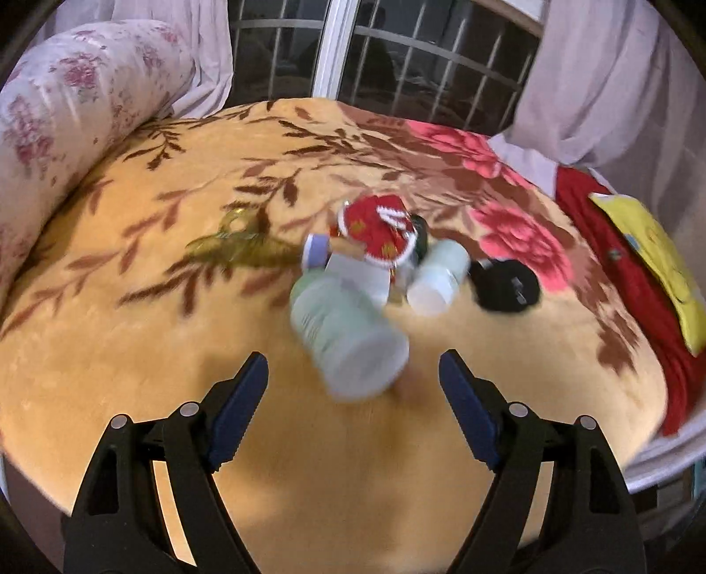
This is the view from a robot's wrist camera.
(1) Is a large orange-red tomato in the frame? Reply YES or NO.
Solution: NO.
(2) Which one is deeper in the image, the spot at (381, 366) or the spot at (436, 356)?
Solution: The spot at (436, 356).
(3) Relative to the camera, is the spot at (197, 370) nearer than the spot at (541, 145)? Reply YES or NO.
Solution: YES.
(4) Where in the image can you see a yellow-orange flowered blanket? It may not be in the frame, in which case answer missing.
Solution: (133, 336)
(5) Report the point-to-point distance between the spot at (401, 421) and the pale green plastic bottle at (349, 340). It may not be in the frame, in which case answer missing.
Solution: Roughly 5.6 centimetres.
